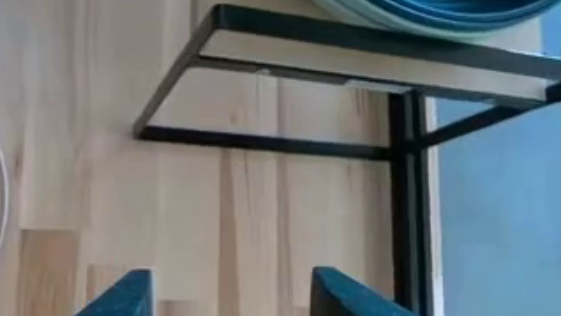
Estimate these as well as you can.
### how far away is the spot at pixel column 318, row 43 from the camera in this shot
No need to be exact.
Around 24cm

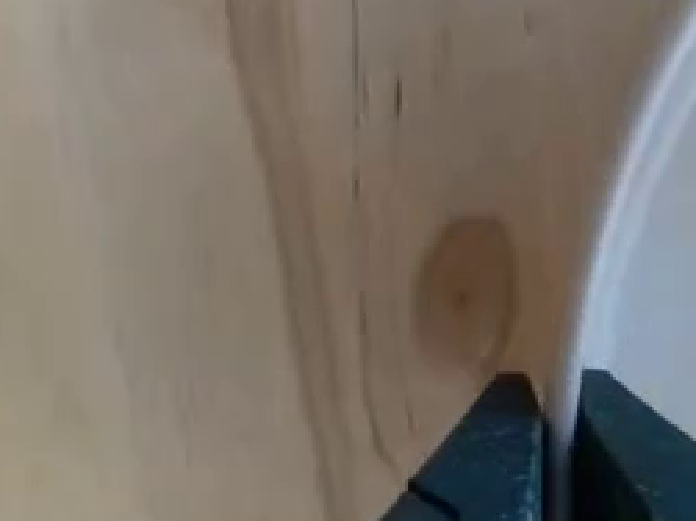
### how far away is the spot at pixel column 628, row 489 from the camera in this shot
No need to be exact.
Around 7cm

